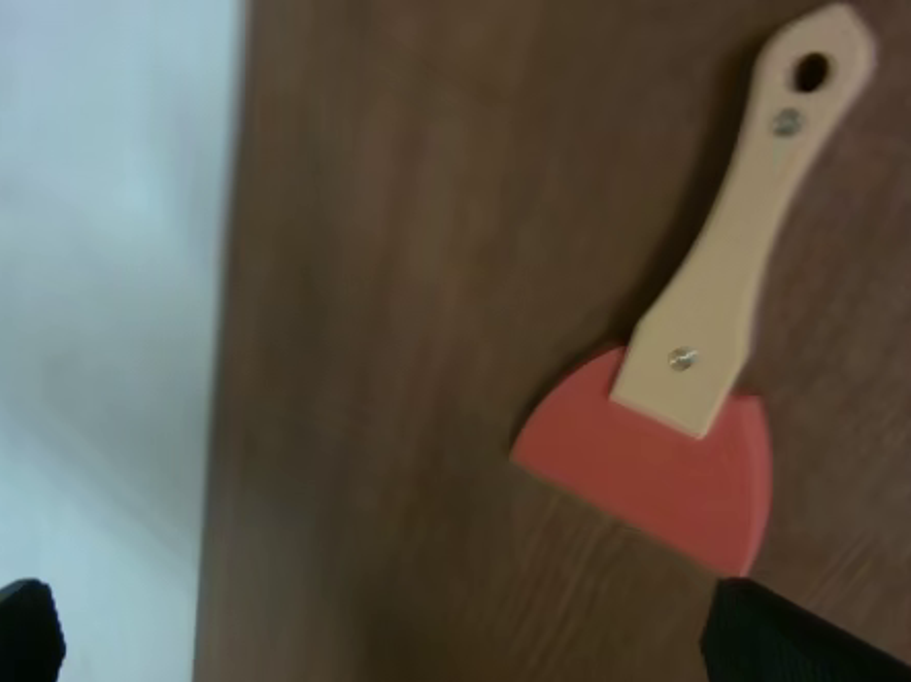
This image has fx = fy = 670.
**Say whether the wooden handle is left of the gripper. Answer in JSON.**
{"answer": false}

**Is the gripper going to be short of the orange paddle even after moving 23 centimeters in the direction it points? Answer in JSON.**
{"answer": false}

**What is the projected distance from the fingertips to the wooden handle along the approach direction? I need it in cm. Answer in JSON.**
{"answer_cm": 13.4}

